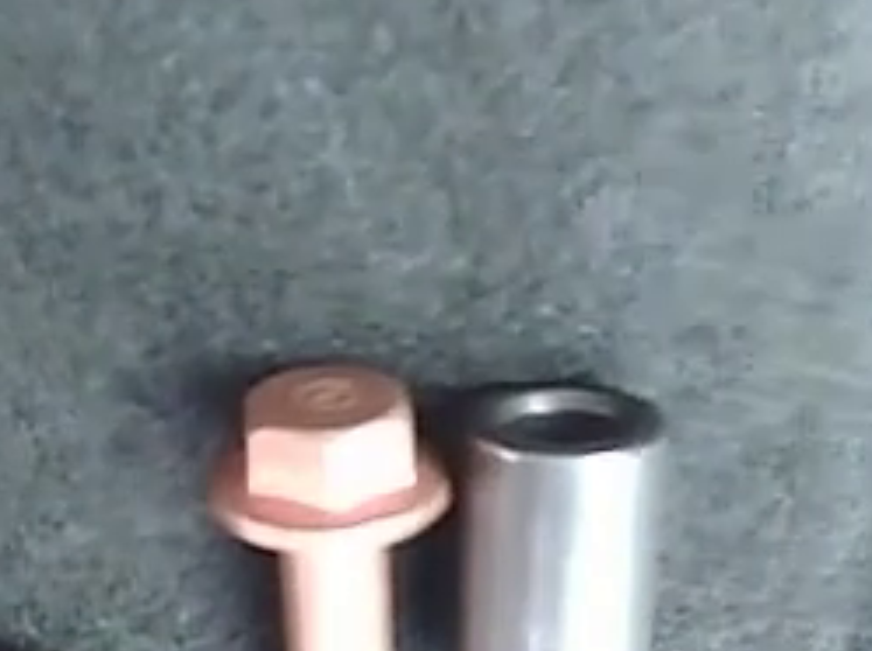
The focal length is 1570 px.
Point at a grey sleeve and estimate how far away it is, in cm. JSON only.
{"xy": [551, 579], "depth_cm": 13.8}
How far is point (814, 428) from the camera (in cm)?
15.1
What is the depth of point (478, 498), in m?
0.14
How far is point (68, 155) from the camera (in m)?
0.14
